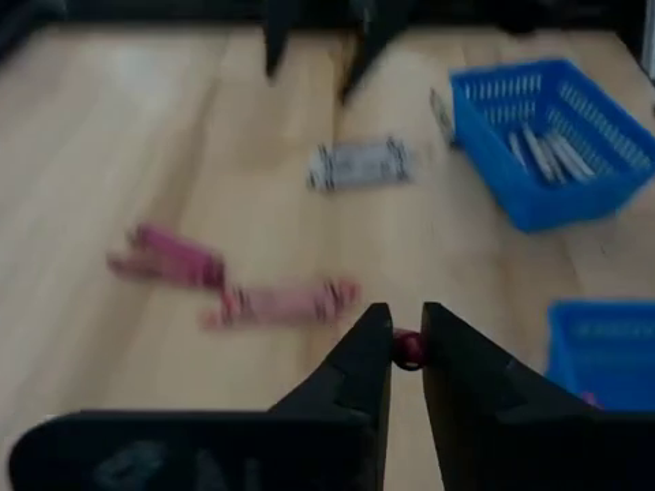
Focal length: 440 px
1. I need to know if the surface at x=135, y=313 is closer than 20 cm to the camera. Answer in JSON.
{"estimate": false}
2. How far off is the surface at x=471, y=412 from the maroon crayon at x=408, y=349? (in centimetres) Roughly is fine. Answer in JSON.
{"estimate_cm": 3}
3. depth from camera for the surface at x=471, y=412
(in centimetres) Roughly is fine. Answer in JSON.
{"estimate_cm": 7}
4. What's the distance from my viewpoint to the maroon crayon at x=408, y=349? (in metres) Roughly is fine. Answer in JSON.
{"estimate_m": 0.09}
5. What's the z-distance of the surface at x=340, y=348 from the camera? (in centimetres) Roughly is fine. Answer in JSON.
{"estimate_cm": 8}
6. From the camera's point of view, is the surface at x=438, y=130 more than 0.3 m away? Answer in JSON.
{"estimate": true}
